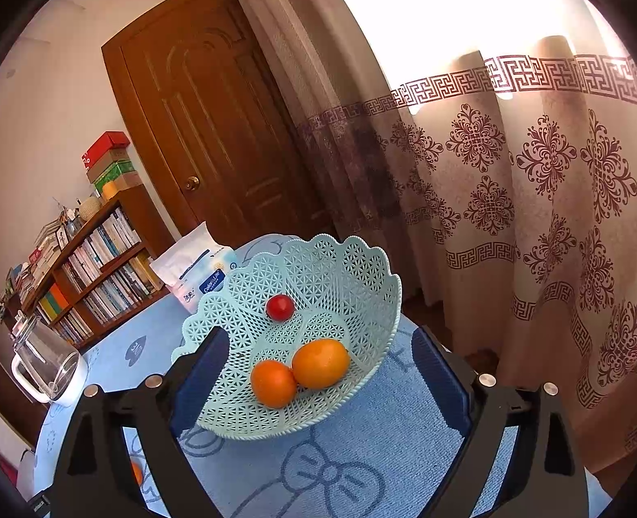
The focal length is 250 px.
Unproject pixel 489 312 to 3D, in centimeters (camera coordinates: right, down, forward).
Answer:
(49.7, 15.5, 59.5)

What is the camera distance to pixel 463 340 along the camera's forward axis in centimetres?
68.0

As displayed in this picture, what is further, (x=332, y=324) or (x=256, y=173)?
(x=256, y=173)

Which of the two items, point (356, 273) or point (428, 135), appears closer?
point (356, 273)

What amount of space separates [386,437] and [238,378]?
145 millimetres

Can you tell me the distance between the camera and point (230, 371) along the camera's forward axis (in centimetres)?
21.6

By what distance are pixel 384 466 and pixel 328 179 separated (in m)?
0.885

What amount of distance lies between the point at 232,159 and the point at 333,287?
107.4 cm

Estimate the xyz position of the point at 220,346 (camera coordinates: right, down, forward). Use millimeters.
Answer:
(-45, 40, 104)

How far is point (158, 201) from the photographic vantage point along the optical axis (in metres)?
1.086

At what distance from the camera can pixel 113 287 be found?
1.041 meters

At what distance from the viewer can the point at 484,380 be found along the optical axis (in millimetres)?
64

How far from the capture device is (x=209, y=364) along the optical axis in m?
0.091

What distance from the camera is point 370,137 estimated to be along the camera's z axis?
72.8 centimetres

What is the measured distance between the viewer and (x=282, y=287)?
0.935ft

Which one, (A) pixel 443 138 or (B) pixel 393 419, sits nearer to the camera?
(B) pixel 393 419

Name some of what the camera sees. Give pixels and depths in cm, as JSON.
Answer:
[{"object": "red fruit", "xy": [280, 307], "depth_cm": 25.3}]

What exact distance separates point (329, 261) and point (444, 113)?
384mm
